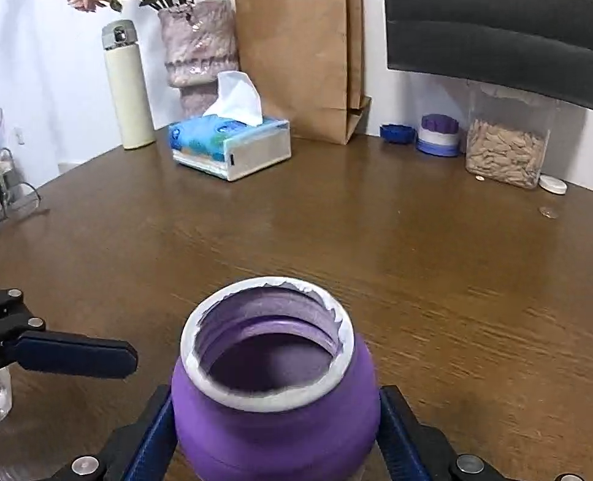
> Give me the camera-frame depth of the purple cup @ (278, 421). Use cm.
7.5
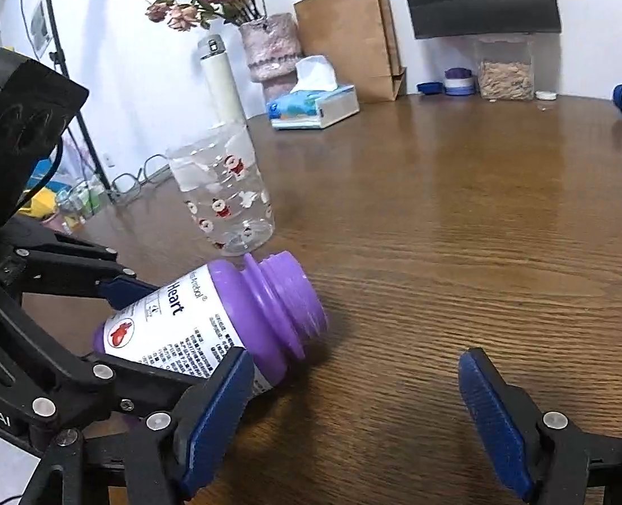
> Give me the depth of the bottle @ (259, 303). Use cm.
13.5
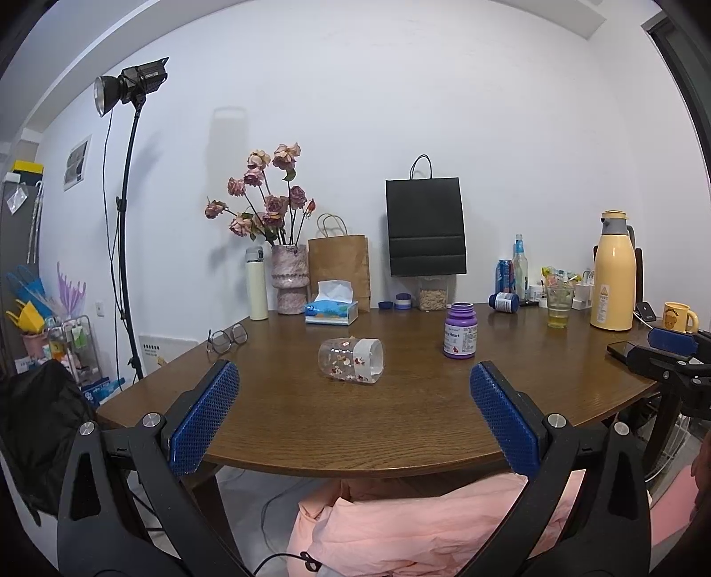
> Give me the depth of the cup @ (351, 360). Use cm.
39.6
